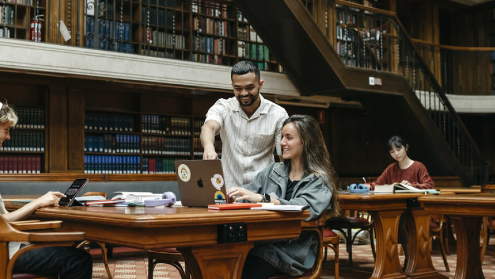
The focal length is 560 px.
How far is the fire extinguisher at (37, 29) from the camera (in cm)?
691.0
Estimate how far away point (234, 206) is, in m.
2.13
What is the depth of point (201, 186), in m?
2.26
